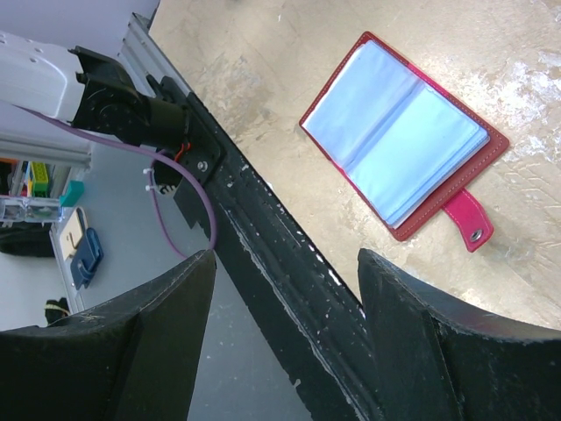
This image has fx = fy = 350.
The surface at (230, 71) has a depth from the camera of 43 cm.
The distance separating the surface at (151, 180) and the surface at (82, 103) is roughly 19 cm.
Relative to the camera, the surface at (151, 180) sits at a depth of 53 cm.
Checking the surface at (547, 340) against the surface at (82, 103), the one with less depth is the surface at (547, 340).
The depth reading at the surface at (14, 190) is 130 cm.
